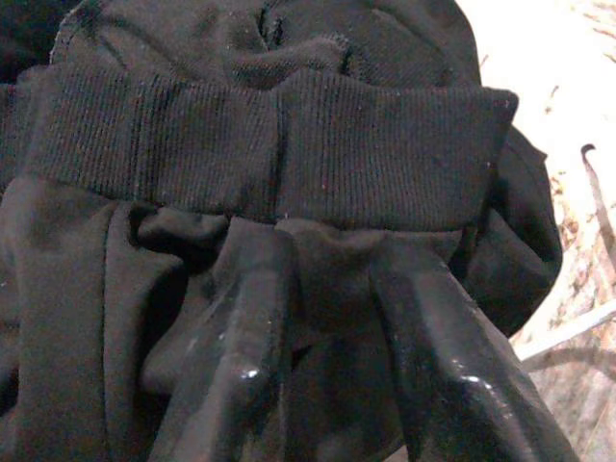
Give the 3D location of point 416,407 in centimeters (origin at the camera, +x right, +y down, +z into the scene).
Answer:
(1.7, 2.8, 6.2)

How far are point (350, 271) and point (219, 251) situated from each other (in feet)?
0.115

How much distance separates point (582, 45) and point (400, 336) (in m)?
1.278

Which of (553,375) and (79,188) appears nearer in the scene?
(79,188)

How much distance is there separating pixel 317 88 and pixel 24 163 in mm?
83

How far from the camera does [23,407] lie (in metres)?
0.081

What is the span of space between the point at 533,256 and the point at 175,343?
0.118 meters

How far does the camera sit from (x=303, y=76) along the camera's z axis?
0.108m

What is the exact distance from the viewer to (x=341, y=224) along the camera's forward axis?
10.4 centimetres

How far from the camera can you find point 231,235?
0.337 ft

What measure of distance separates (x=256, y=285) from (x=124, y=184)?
0.056 metres

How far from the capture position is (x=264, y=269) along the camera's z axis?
0.082 metres

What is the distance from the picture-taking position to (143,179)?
0.349 ft

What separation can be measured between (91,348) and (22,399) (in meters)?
0.016

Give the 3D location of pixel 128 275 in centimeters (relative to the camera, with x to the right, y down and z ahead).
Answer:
(-4.4, 1.1, 9.5)

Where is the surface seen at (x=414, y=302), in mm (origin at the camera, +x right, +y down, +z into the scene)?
(18, 13, 69)

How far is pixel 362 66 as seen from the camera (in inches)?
5.00

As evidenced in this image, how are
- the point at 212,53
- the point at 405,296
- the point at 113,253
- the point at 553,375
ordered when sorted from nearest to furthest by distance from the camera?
the point at 405,296 < the point at 113,253 < the point at 212,53 < the point at 553,375

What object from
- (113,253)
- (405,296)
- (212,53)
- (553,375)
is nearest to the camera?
(405,296)

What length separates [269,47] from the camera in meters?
0.129

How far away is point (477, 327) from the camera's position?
62 millimetres

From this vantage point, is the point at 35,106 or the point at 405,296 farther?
the point at 35,106

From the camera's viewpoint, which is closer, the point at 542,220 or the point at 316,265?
the point at 316,265
